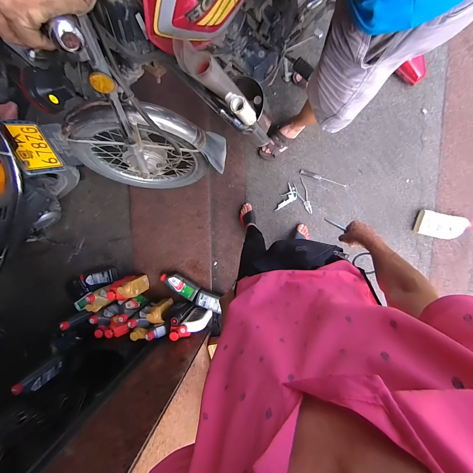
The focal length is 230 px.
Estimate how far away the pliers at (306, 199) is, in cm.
127.8
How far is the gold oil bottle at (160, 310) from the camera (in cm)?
137.7
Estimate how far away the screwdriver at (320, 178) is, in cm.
125.7
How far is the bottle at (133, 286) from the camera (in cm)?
138.9
